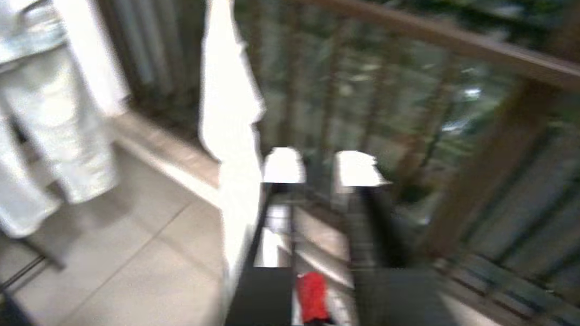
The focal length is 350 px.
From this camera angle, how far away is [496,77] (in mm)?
691

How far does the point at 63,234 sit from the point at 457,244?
174.3 cm

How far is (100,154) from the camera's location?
3.899 ft

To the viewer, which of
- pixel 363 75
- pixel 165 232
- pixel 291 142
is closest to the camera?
pixel 363 75

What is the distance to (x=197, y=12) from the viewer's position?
1.063 m

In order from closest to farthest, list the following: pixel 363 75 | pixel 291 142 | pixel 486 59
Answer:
pixel 486 59 < pixel 363 75 < pixel 291 142

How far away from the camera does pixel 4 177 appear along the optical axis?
988mm

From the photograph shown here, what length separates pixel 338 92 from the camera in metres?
0.954

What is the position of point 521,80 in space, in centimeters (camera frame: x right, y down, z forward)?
(43.4, -15.4, 65.9)

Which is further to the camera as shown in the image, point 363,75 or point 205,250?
point 205,250

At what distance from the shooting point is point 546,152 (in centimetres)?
71.2

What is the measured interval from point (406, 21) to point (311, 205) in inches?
32.12

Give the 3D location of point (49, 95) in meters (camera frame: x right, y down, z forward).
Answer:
(-0.682, -0.191, 0.989)

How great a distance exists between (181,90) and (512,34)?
1.137 metres

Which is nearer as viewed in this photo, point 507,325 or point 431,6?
point 431,6

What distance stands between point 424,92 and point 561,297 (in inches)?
27.64

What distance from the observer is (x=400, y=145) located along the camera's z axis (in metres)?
0.937

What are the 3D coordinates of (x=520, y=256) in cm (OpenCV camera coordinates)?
(62.0, 25.3, 93.3)

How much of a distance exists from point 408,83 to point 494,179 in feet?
1.000

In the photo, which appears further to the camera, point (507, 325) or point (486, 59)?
point (507, 325)

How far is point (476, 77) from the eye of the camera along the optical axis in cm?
71.5

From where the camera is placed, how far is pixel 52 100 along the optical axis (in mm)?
998

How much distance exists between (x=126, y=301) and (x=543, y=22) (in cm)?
162.9
